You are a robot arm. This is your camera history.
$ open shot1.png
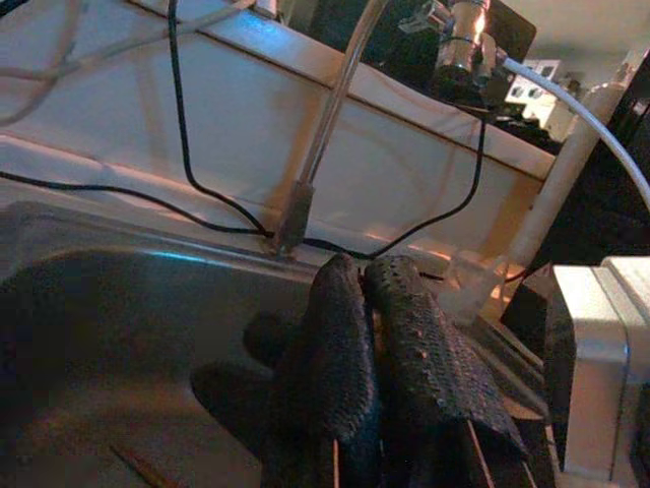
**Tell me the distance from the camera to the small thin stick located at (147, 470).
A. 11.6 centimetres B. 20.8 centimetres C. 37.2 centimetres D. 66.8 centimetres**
C.

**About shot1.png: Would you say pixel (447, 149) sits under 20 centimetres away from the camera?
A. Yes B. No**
B.

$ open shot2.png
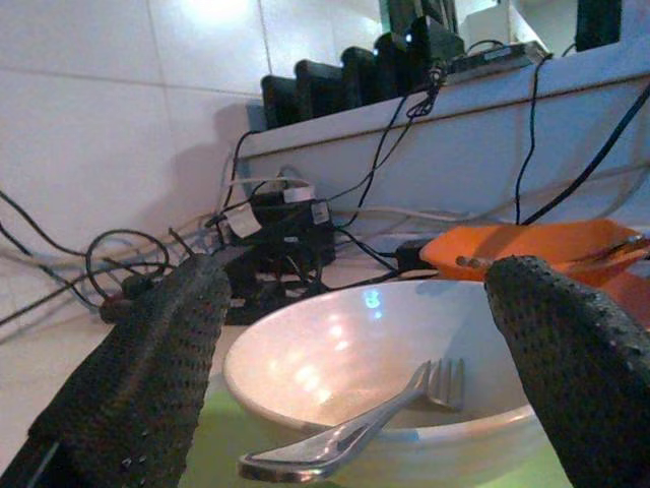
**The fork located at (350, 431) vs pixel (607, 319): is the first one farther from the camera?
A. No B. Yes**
B.

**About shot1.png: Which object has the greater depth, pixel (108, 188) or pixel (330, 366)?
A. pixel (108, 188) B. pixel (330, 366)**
A.

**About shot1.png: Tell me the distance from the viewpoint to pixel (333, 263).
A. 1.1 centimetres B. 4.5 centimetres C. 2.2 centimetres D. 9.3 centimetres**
D.

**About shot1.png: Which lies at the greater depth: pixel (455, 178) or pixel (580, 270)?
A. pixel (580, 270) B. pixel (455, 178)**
B.

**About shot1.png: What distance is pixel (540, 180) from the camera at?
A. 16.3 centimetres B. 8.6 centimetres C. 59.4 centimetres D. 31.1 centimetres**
C.

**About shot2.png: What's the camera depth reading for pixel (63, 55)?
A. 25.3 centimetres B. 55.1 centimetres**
B.

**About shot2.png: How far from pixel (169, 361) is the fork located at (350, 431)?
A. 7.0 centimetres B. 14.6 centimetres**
A.

